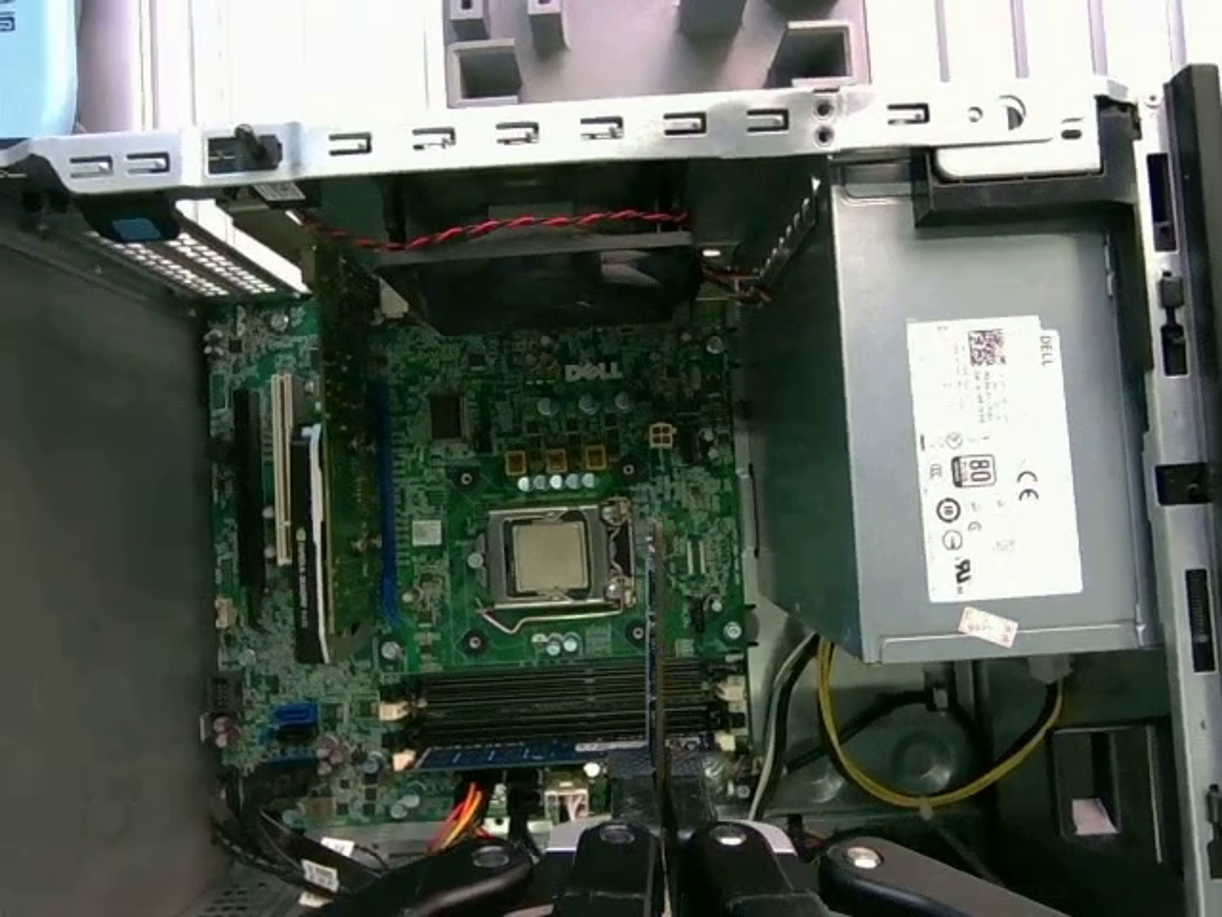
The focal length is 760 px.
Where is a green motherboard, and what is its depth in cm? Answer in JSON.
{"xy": [461, 524], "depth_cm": 34.9}
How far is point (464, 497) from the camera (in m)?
0.35
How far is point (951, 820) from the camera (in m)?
0.35
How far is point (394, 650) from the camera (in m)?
0.34
